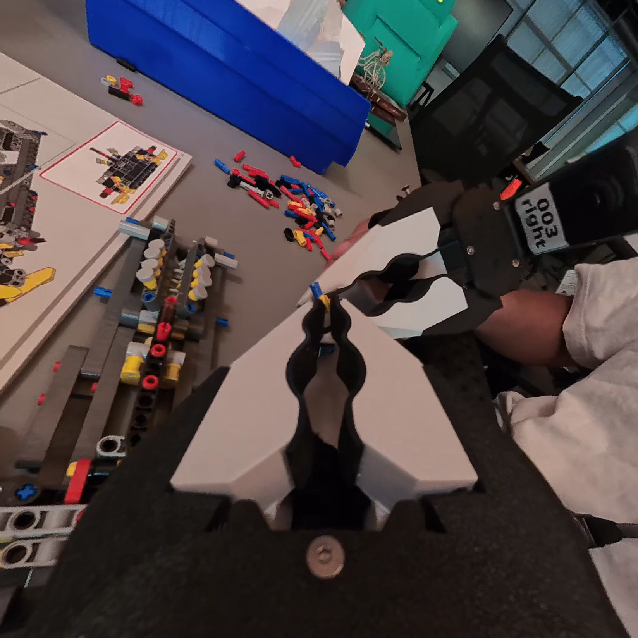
distance from point (444, 102) to point (192, 113) (cm):
120.3
lens-to-point (277, 337) distance (cm):
11.0
point (498, 511)/point (130, 295) closer to camera:
point (498, 511)
